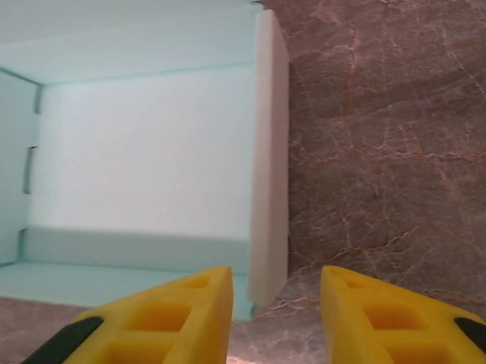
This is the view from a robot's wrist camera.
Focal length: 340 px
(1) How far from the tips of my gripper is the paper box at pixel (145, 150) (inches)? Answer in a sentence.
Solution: The paper box at pixel (145, 150) lies roughly 4.2 inches from the fingertips.
